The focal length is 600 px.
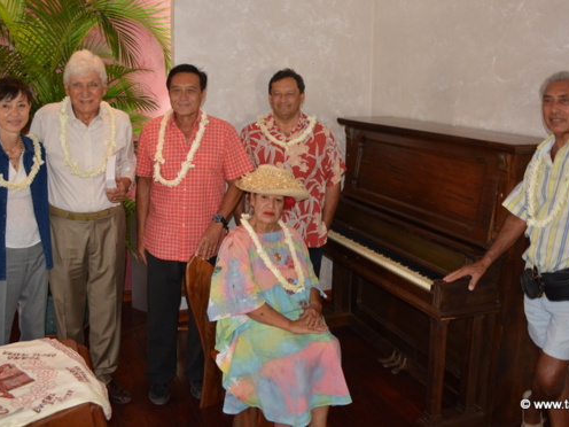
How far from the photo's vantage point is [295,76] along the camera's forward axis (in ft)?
11.8

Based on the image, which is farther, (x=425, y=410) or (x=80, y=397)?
(x=425, y=410)

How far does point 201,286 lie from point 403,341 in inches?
61.4

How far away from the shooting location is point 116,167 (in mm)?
3339

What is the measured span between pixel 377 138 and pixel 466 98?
1.98 ft

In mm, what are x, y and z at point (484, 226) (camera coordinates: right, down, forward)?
(1022, 67, 3029)

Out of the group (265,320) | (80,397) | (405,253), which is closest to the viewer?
(80,397)

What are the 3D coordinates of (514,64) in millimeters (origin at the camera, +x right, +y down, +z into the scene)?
(1301, -840, 3350)

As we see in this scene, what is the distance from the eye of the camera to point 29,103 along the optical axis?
3006 mm

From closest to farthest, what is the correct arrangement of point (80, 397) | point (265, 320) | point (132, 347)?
point (80, 397) < point (265, 320) < point (132, 347)

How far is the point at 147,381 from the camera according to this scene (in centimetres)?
377

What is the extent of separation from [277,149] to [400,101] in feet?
3.97

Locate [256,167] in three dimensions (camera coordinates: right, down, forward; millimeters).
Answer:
(-173, -286, 3701)

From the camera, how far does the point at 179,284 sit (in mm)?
3418

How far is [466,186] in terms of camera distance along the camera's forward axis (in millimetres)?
3171

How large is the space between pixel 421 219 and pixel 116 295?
1.79 meters

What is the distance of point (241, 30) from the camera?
427 cm

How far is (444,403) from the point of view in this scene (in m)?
3.48

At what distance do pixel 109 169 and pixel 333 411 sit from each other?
1.84 m

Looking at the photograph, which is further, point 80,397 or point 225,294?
point 225,294

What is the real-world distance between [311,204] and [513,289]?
1.30 m

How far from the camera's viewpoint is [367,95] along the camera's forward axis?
473cm
